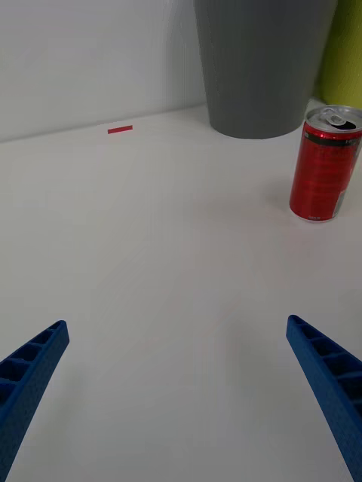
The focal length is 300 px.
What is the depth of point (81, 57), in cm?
48.6
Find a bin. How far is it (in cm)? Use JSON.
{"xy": [260, 67], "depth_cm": 37.7}
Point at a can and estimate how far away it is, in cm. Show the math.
Pixel: (324, 166)
Opposite edges: (316, 220), (338, 105)
Size in the image = √((338 − 316)² + (220 − 105)²) = 117 px
True size ≈ 11.0 cm
Depth = focal length × true size / size in the image = 300 × 11.0 / 117 = 28.2 cm
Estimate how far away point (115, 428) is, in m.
0.179
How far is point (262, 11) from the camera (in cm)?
33.2
